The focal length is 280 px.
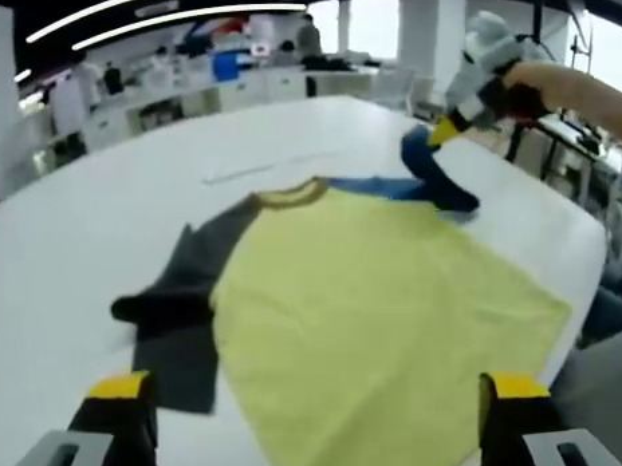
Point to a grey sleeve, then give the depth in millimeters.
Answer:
[177,304], 247 millimeters

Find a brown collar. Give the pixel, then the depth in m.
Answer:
(291, 193), 0.451 m

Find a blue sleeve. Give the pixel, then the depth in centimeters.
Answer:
(439, 190), 41.7 centimeters

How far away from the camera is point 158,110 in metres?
3.922

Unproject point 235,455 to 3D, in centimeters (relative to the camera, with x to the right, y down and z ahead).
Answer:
(-5.7, 16.3, 15.7)

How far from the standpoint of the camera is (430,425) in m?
0.172

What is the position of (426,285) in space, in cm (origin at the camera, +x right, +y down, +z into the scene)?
(12.8, 5.7, 29.3)

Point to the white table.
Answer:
(11,291)

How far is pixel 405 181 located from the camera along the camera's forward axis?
19.18 inches

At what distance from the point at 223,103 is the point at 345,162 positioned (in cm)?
195.1

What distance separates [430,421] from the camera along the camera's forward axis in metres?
0.174

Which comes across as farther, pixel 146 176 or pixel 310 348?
pixel 146 176

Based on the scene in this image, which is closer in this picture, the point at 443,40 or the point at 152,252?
the point at 152,252

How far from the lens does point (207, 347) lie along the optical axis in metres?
0.236

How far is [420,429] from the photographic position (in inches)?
6.69

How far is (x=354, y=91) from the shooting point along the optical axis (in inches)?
109.09

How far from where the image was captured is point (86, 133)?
5.191 ft

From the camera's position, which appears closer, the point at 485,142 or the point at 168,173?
the point at 168,173

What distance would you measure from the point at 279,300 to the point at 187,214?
0.775 feet

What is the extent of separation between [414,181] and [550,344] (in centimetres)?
35.6

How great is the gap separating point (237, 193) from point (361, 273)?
26.4 cm
